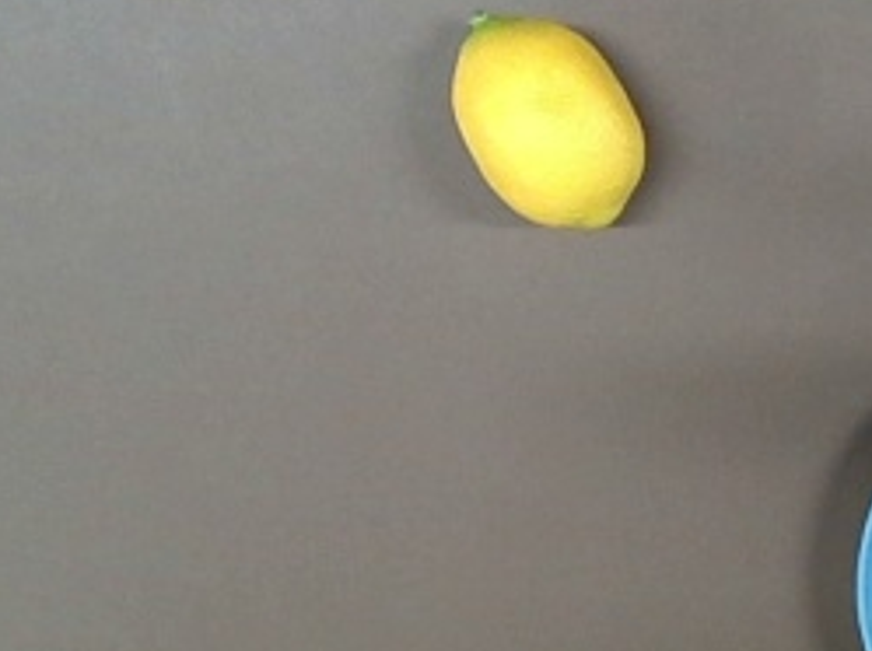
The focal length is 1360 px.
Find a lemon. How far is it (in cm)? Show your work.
Position in the image: (548, 124)
Edge pixels: (494, 15), (600, 228)
Apparent span = sqrt((600 - 494)^2 + (228 - 15)^2) = 238 px
Real span: about 8.9 cm
Distance = focal length * real span / apparent span = 1360 * 8.9 / 238 = 50.9 cm
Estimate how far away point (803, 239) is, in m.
0.56
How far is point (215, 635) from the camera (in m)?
0.58
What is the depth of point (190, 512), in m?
0.57
